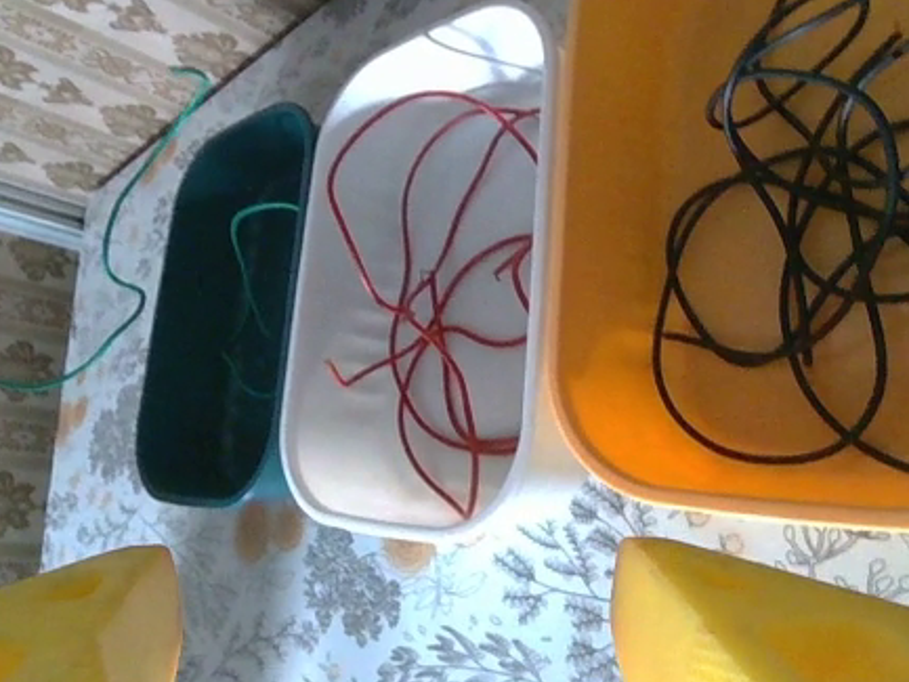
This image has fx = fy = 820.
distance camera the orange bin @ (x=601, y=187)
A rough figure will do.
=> 33 centimetres
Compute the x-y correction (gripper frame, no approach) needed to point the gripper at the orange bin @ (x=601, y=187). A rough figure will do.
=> right by 9 centimetres and down by 4 centimetres
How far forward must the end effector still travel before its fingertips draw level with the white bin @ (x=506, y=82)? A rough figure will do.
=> 37 centimetres
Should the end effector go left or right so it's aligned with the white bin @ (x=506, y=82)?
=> right
